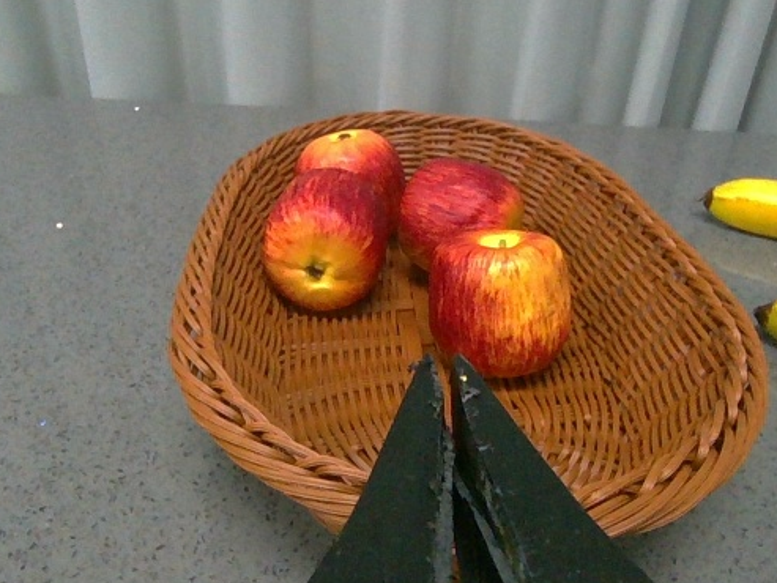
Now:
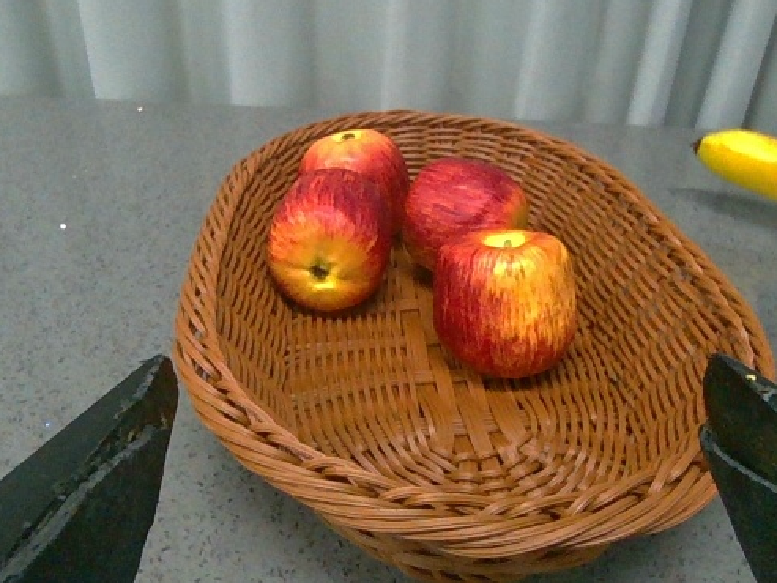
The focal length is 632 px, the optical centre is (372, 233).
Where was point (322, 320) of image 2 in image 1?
[317, 320]
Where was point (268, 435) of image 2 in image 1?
[263, 434]
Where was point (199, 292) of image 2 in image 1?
[194, 291]
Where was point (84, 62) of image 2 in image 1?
[81, 61]
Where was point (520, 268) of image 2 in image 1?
[515, 268]
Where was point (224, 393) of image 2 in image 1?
[219, 392]
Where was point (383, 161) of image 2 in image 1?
[379, 161]
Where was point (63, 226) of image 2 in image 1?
[60, 225]
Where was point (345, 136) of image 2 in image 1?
[342, 136]
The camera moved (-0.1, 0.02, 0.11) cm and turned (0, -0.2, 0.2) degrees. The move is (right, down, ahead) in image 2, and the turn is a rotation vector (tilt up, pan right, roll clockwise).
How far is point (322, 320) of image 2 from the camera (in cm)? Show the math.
In image 1: (317, 320)
Lens distortion: small
With the camera's turn undone = (317, 320) rotated by (0, 0.2, -0.2) degrees = (320, 320)
Parallax in x = 320 - 322 = -2 px, too small to triangulate
Depth: about 33.2 cm
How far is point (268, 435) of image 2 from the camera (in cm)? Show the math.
In image 1: (263, 434)
Lens distortion: small
With the camera's turn undone = (263, 434) rotated by (0, 0.2, -0.2) degrees = (266, 434)
Parallax in x = 266 - 268 = -2 px, too small to triangulate
Depth: about 19.1 cm
